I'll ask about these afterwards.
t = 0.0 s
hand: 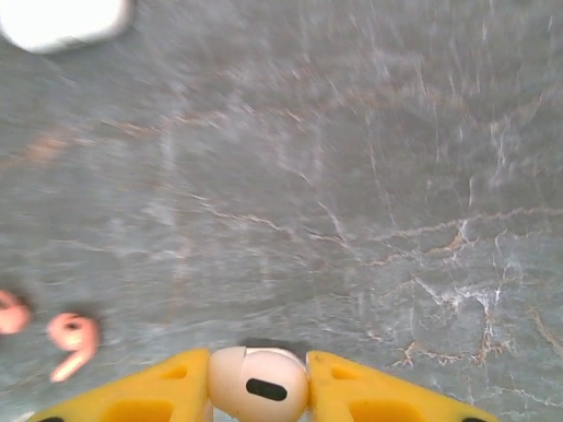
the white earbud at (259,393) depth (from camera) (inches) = 3
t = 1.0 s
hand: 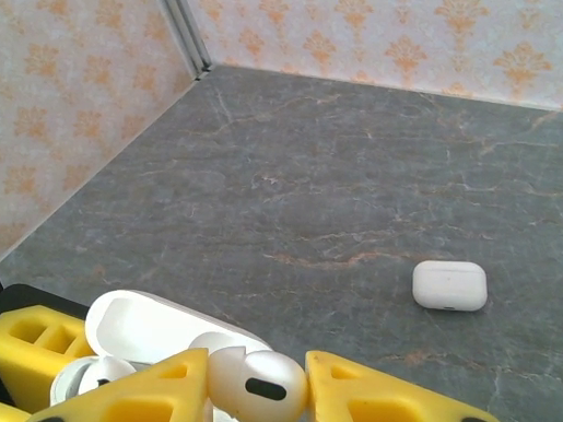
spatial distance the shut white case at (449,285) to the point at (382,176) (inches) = 7
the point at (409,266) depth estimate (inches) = 16
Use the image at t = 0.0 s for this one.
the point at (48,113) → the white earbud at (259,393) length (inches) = 7
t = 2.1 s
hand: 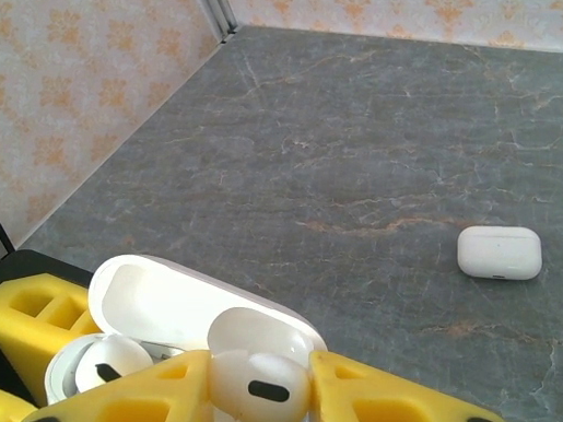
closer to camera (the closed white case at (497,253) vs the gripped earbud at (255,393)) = gripped earbud
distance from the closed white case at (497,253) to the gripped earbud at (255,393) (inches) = 12
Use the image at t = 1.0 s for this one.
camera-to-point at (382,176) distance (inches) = 20
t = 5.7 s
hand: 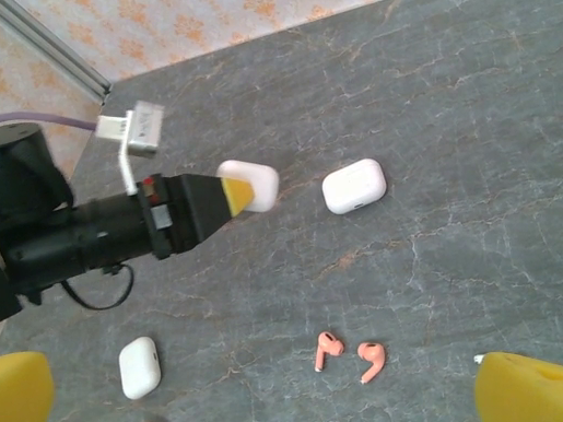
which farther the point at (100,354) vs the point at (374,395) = point at (100,354)
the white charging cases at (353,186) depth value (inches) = 16
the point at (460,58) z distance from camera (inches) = 17
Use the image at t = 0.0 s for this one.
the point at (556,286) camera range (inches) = 7
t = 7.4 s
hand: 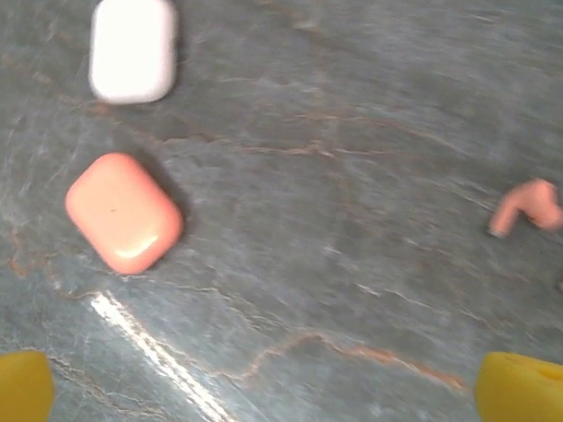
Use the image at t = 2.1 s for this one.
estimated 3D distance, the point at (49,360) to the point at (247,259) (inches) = 13
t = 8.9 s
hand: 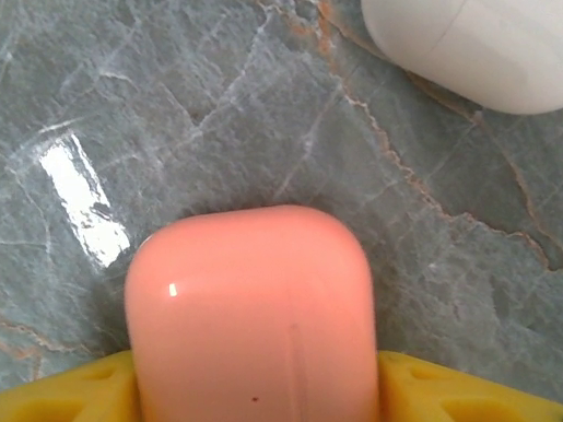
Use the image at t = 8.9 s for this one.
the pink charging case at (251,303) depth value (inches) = 3
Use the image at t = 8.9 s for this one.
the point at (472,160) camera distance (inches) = 3
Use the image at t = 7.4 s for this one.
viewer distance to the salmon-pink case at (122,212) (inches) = 8
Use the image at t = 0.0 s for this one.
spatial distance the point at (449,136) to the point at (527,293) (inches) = 3
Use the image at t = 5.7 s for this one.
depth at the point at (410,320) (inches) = 14
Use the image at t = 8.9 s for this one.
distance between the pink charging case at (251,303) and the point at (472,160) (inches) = 2
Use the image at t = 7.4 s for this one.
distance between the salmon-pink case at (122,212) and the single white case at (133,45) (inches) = 3
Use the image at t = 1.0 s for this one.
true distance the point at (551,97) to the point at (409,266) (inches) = 11
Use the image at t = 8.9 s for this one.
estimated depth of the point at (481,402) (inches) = 3
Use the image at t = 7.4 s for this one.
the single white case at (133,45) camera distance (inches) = 9
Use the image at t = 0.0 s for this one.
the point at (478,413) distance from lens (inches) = 3
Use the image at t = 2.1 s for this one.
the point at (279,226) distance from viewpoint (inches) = 18
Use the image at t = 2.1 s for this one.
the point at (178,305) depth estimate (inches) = 4
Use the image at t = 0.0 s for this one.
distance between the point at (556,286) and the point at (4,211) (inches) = 10
